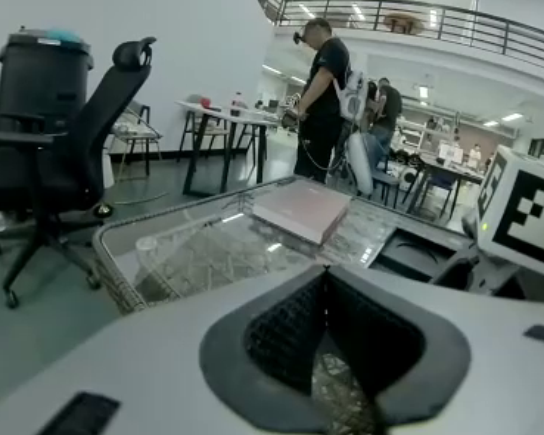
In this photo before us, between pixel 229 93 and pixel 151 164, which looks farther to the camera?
pixel 229 93

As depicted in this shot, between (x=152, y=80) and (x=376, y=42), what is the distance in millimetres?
3707

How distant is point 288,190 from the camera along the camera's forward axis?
1.743 ft

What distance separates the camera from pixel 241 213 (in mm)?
474

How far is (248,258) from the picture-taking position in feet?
1.181

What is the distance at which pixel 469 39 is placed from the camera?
7.031 feet

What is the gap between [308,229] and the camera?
403 millimetres

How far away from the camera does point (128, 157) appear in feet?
6.767

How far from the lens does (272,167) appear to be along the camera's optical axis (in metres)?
3.208

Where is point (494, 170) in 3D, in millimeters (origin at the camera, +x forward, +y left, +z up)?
(119, -173, 27)

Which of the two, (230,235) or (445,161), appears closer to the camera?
(230,235)

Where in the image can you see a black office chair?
[67,154]

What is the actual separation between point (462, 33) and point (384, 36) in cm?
169.1

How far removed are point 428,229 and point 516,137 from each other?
284.56 inches

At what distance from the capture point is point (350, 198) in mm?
563

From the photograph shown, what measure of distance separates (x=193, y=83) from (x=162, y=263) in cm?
257.5

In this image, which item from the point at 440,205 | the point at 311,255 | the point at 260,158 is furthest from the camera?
the point at 440,205

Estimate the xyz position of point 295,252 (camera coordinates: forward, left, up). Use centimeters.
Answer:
(38.7, -3.9, -6.1)
